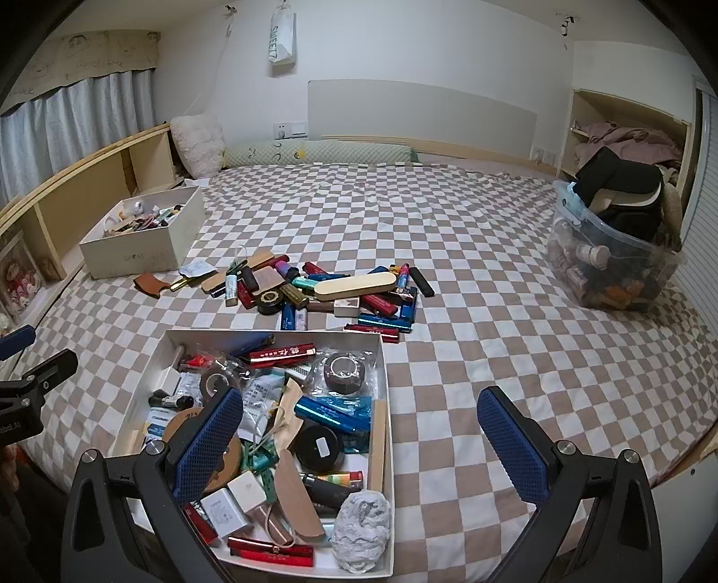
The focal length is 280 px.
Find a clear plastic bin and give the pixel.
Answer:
(615, 269)

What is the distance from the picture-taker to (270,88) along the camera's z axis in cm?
95.4

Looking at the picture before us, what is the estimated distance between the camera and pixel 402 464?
260mm

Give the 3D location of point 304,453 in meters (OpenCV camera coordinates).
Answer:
(-0.058, 0.145, 0.248)

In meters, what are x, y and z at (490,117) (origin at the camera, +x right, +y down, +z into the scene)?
(0.645, -0.962, 1.036)

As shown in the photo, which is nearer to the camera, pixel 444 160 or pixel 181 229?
pixel 181 229

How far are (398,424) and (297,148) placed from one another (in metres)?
1.223

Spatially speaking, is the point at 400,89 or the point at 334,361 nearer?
the point at 334,361

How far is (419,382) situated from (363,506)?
7.50 inches

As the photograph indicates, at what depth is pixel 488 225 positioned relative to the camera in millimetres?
694

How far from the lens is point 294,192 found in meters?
0.853

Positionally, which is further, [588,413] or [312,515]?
[588,413]

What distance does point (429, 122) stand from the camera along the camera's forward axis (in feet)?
3.580

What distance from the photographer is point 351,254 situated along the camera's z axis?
0.574m

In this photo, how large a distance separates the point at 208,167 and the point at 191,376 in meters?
1.066

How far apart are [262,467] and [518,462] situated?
0.838 feet

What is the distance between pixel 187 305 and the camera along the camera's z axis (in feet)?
1.481

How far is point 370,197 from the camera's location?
0.806 meters
